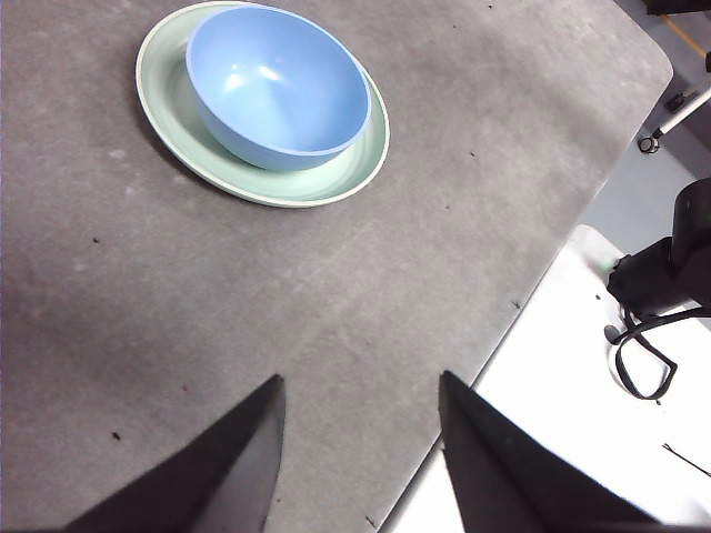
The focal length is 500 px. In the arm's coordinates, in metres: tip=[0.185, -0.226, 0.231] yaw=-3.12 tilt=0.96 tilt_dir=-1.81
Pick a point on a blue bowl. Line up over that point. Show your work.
Blue bowl: pixel (282, 91)
Going straight down, the gripper lands at: (240, 500)
Offset right in the picture ~ -0.007 m (as if seen from straight overhead; perspective puts the point's pixel right of the landing spot)
Offset up in the picture ~ 0.308 m
Picture right, in the arm's axes = (cos(yaw), sin(yaw)) = (cos(-3.12), sin(-3.12)) = (-1.000, -0.022)
Picture up, in the arm's axes = (-sin(yaw), cos(yaw)) = (0.022, -1.000)
Move = offset right * picture right + offset up * picture up = -0.007 * (-1.000, -0.022) + 0.308 * (0.022, -1.000) = (0.014, -0.308) m
Target = tip + move = (0.185, -0.226) + (0.014, -0.308) = (0.199, -0.534) m
Length of the move = sqrt(0.014**2 + (-0.308)**2) = 0.308 m
Lined up before the move (within 0.02 m)? 0.308 >= 0.02, so no
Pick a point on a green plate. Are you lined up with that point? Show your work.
Green plate: pixel (167, 97)
Going straight down, the gripper lands at: (240, 500)
Offset right in the picture ~ -0.091 m
Offset up in the picture ~ 0.267 m
Picture right, in the arm's axes = (cos(yaw), sin(yaw)) = (cos(-3.12), sin(-3.12)) = (-1.000, -0.022)
Picture up, in the arm's axes = (-sin(yaw), cos(yaw)) = (0.022, -1.000)
Move = offset right * picture right + offset up * picture up = -0.091 * (-1.000, -0.022) + 0.267 * (0.022, -1.000) = (0.097, -0.265) m
Target = tip + move = (0.185, -0.226) + (0.097, -0.265) = (0.282, -0.491) m
Length of the move = sqrt(0.097**2 + (-0.265)**2) = 0.282 m
Lined up (within 0.02 m)? 0.282 >= 0.02, so no
